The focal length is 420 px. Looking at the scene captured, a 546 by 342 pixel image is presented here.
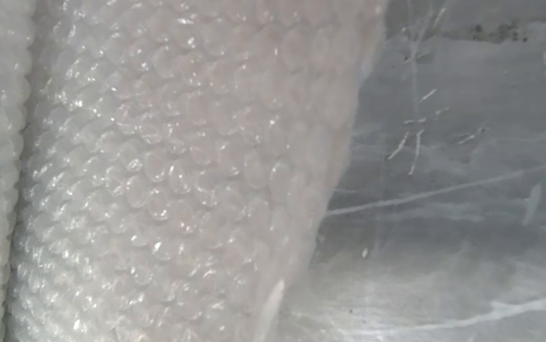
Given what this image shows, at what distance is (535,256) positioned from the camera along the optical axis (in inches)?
4.79

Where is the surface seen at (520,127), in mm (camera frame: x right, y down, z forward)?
(70, -11, 119)

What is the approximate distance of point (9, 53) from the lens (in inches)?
5.46

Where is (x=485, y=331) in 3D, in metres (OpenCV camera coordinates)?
(0.065, 0.046, 0.128)

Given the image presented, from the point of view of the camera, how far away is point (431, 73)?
12.4 centimetres

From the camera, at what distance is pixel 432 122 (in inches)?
4.95

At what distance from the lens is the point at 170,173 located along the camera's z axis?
0.450 feet

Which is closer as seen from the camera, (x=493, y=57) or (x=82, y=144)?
(x=493, y=57)

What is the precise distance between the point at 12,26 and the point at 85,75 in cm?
2.8

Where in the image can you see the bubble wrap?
(176, 148)

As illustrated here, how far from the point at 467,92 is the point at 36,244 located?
155 millimetres

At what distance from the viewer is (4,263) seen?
0.16 metres

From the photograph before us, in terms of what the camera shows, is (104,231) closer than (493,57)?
No

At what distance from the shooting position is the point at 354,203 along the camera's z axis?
0.14m

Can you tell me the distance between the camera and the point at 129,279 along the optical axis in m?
0.14

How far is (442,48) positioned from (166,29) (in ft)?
0.28
